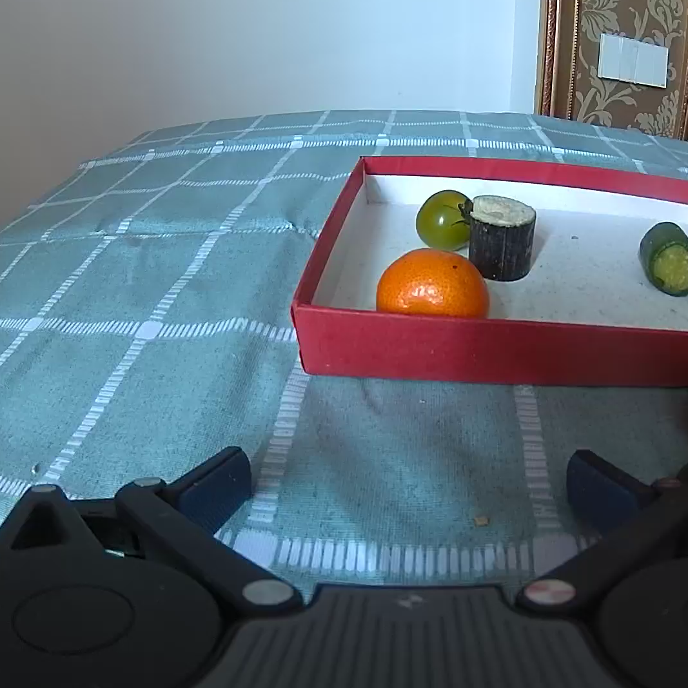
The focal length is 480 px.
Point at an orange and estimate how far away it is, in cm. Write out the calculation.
Pixel: (427, 280)
Endpoints: (380, 278), (485, 285)
Span in the image = sqrt((485 - 380)^2 + (285 - 278)^2) = 105 px
True span ≈ 3.9 cm
Distance = focal length * true span / span in the image = 480 * 3.9 / 105 = 17.8 cm
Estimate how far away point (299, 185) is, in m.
0.355
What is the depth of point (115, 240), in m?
0.286
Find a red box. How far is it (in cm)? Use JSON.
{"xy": [356, 341], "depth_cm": 17.2}
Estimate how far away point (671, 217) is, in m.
0.310
